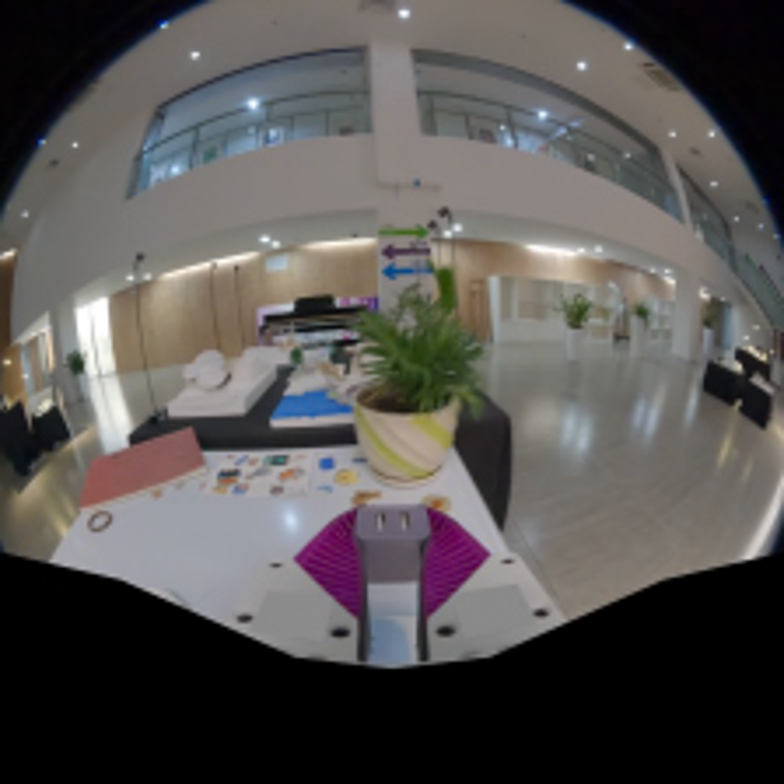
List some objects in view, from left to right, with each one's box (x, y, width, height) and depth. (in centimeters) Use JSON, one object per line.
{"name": "sticker sheet", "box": [203, 452, 109, 45], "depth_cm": 57.2}
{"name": "blue folder", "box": [270, 392, 84, 28], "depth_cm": 91.2}
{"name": "potted green plant", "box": [354, 270, 129, 216], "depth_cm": 44.6}
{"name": "directional arrow sign", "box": [382, 262, 48, 18], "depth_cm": 341.4}
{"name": "potted green plant", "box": [556, 294, 39, 66], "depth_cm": 434.2}
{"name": "potted green plant", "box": [630, 301, 21, 56], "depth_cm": 446.8}

